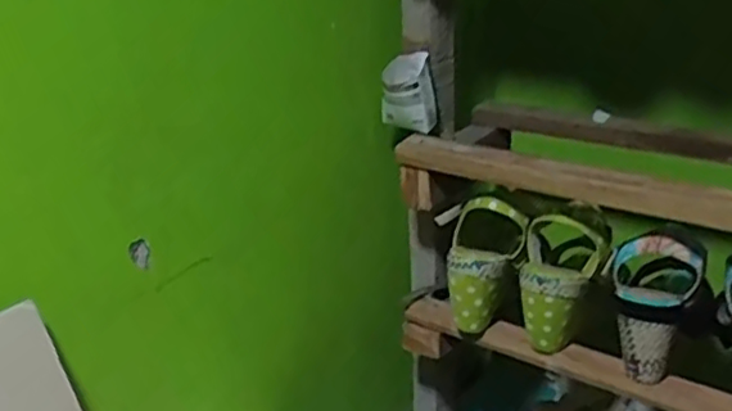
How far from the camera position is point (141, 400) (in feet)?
2.282

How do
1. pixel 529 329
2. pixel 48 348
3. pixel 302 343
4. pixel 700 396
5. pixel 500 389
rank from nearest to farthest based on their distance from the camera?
pixel 48 348 → pixel 700 396 → pixel 529 329 → pixel 302 343 → pixel 500 389

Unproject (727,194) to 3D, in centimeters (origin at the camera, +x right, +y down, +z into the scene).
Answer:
(28.8, -0.9, 61.4)

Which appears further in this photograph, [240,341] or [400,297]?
[400,297]

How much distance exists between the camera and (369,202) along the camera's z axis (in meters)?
0.907

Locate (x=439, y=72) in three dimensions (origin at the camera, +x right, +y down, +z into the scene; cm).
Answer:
(8.1, -14.6, 84.5)

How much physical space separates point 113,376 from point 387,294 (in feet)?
1.235

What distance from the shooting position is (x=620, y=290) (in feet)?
2.336

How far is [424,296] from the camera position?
2.963ft

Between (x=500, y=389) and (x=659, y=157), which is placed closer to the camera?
(x=659, y=157)

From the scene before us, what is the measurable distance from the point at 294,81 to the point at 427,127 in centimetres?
15.2

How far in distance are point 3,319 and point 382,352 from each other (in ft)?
1.694

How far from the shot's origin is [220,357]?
30.93 inches

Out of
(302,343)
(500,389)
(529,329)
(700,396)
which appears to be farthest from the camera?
(500,389)

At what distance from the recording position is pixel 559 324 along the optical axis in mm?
754

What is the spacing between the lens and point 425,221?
88.5 centimetres

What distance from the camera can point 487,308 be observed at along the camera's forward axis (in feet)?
2.619

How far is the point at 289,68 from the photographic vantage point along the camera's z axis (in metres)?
0.789

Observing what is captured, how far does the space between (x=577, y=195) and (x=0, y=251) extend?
49.4 centimetres

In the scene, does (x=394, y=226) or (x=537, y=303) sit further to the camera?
(x=394, y=226)

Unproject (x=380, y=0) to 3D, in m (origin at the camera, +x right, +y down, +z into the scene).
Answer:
(0.016, -0.217, 0.817)

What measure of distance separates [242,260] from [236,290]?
0.105 feet

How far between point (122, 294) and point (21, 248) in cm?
10.8
